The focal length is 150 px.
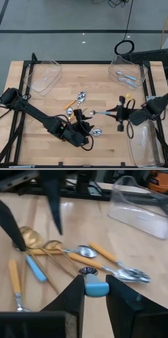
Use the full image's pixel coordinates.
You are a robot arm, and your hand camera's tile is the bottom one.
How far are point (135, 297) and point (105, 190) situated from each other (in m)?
0.663

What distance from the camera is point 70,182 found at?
63.6 centimetres

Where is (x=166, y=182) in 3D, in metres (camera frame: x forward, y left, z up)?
(2.862, -1.549, 1.357)

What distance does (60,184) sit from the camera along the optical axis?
18.4cm

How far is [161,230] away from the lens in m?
0.520

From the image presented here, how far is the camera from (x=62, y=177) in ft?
0.577

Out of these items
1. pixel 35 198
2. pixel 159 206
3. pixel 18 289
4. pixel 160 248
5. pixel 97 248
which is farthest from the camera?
pixel 159 206

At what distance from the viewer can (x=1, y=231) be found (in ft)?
1.388

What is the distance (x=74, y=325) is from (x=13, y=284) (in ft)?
0.991

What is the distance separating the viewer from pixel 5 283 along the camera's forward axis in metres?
0.317

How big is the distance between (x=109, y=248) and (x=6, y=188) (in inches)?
12.86

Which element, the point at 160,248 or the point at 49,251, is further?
the point at 160,248

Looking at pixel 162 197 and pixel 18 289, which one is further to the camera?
pixel 162 197

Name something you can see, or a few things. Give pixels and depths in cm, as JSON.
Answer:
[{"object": "blue handle", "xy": [95, 288], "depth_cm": 8.9}]

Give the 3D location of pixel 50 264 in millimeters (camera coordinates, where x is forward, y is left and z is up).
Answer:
(372, 84, -26)

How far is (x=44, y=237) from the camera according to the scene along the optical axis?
0.435 m

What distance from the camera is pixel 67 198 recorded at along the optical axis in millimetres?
612

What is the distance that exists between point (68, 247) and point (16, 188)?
250 mm
